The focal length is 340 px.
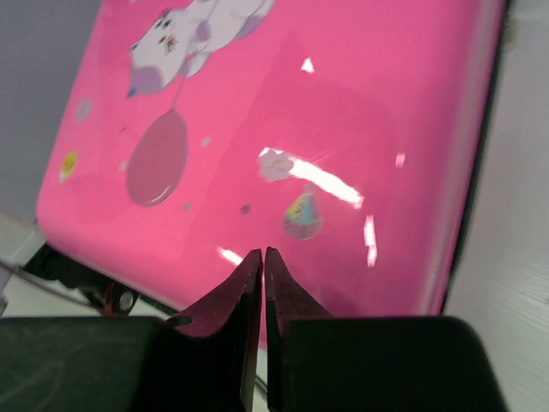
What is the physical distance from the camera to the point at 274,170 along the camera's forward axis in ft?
0.681

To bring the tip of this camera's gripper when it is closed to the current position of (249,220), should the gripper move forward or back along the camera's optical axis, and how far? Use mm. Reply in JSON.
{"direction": "forward", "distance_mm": 60}

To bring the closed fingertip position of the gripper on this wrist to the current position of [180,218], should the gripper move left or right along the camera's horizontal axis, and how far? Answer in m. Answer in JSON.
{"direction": "left", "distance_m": 0.062}

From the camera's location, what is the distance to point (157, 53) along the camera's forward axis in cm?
29.4

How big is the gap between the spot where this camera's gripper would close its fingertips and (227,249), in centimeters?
6.8

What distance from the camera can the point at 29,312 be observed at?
2.301 ft

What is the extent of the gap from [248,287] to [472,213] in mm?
325

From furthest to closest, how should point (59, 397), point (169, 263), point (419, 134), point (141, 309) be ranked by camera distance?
point (141, 309) > point (169, 263) > point (419, 134) > point (59, 397)

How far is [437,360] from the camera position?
0.031 meters

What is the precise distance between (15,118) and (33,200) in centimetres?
18.5

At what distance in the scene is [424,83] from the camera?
0.580ft

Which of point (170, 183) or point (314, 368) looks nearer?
point (314, 368)

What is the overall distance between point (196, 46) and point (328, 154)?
0.156 meters

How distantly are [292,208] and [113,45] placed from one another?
27.3 cm

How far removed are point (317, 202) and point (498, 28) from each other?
0.440 feet

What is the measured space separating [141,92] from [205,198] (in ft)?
0.434

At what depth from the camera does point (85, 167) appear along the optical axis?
31.2cm

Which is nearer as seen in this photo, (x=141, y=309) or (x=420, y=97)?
(x=420, y=97)

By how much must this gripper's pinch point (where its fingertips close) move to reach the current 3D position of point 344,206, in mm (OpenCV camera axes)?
(42, -20, 34)

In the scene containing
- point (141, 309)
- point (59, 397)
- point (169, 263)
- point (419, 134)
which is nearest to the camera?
point (59, 397)

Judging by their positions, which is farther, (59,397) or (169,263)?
(169,263)

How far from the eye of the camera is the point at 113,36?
0.340 metres

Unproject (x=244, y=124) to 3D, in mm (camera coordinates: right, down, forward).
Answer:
(-21, -56, 227)

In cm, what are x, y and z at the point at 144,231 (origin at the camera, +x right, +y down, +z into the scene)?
(-9.9, 1.7, 25.4)

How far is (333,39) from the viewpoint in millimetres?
208

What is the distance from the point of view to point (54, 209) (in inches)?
12.82

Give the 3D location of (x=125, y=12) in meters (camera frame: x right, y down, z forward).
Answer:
(-0.152, -0.198, 0.339)
